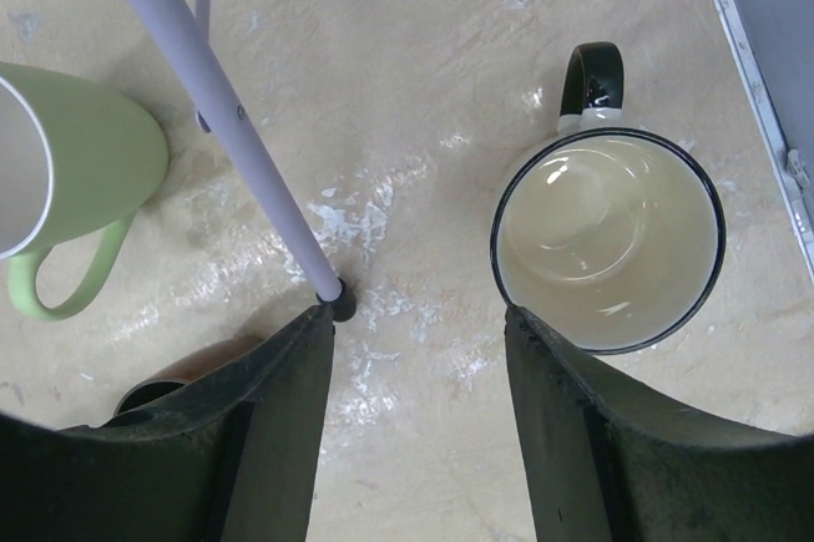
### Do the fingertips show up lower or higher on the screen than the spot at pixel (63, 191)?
lower

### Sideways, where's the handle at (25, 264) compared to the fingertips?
0.173 metres left

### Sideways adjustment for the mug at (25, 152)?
0.206 metres left

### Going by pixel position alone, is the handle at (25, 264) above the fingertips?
yes

